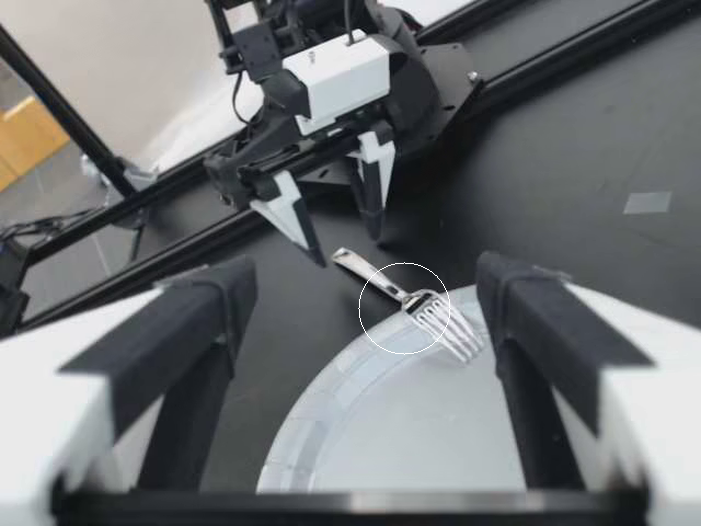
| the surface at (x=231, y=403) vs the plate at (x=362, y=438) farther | The surface at (x=231, y=403) |
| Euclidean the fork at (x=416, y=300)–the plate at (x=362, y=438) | 102 millimetres |
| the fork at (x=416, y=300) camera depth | 477 millimetres |
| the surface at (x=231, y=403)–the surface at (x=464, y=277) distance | 197 millimetres |
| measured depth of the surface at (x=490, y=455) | 382 millimetres |
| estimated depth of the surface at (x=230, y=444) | 496 millimetres |
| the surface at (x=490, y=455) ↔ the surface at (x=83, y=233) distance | 662 millimetres |
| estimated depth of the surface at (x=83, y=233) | 879 millimetres |
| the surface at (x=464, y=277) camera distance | 496 millimetres |
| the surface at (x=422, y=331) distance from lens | 462 millimetres |
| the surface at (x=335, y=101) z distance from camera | 426 millimetres |
